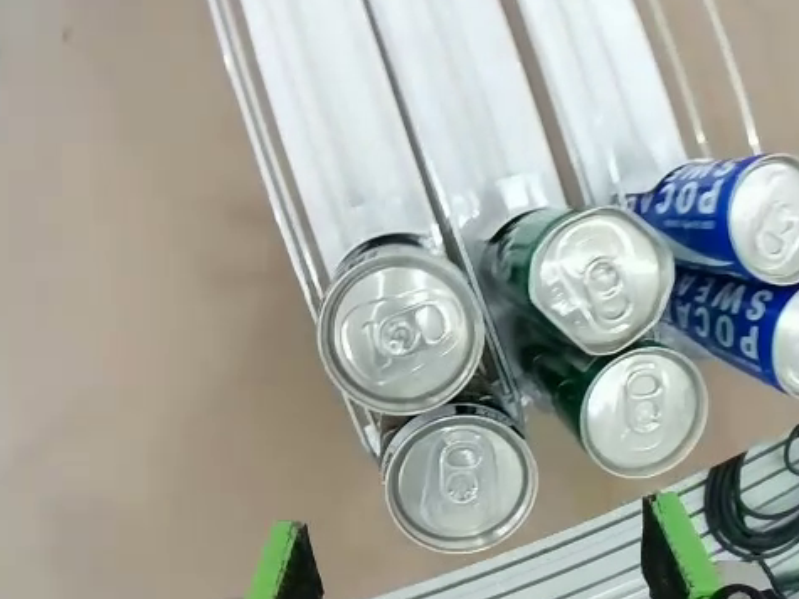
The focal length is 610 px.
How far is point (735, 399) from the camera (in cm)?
38.6
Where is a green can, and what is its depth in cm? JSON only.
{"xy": [633, 406], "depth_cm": 21.7}
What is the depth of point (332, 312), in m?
0.192
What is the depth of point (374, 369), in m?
0.194
